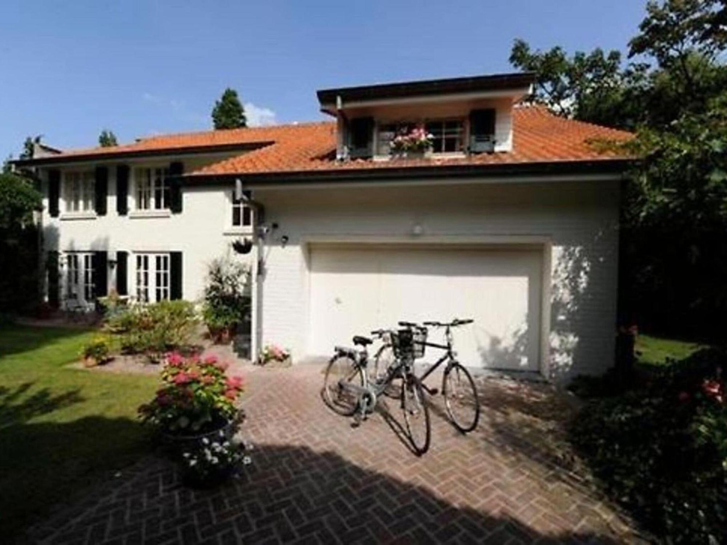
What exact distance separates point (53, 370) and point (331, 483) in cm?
669

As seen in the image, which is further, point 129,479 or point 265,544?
point 129,479

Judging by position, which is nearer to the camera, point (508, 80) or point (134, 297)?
point (508, 80)

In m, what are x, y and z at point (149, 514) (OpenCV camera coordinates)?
(-1.78, 2.02, 3.33)

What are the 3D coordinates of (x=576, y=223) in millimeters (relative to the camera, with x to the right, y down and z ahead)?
(3640, -841, 6809)

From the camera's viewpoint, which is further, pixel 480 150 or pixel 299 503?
pixel 480 150

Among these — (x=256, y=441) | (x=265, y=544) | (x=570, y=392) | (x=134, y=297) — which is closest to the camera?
(x=265, y=544)

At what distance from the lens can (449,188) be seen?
7160 millimetres

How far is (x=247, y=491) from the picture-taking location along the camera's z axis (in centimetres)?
366

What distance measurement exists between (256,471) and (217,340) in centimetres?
663

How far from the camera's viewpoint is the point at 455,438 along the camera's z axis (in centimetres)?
477

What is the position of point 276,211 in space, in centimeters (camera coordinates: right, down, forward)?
(-177, -123, 806)

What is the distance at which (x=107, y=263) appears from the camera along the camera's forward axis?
44.8 feet

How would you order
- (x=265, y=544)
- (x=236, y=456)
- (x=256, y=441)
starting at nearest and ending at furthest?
(x=265, y=544) → (x=236, y=456) → (x=256, y=441)

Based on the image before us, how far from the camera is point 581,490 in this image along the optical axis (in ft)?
12.3

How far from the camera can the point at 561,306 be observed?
689cm

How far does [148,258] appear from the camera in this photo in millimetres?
13594

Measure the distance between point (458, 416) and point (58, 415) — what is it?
17.8 feet

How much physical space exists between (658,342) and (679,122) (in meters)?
7.43

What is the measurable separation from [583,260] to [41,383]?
31.0ft

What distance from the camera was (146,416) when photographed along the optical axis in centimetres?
432

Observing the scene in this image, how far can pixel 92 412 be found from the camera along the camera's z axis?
554 cm

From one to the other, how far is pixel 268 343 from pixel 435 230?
13.2ft
